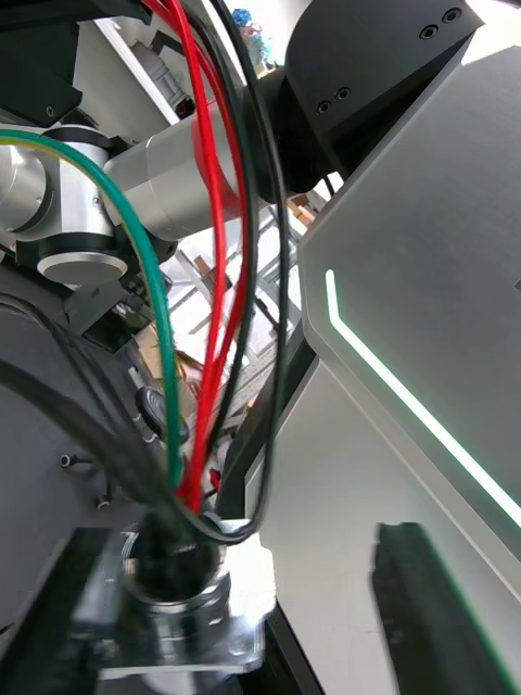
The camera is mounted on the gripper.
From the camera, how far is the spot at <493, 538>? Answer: 12.2 centimeters.
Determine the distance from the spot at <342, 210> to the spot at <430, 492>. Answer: 10.9 centimeters.
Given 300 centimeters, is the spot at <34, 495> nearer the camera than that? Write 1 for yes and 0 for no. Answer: 1
